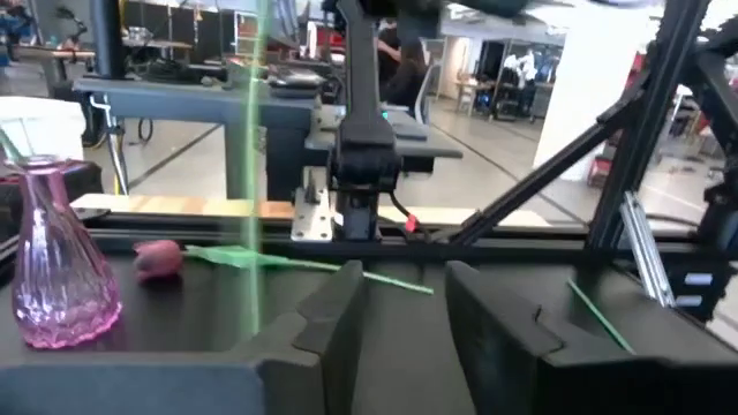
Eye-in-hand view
Operator: I'd like the distance from the camera to the dark red tulip. Report lengths in centimeters.
Robot: 37.3 centimeters
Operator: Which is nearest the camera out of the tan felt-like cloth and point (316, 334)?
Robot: No tan felt-like cloth visible
Operator: At which pixel can you see a purple vase, and how far away, in centimeters?
Robot: (58, 289), 27.8 centimeters
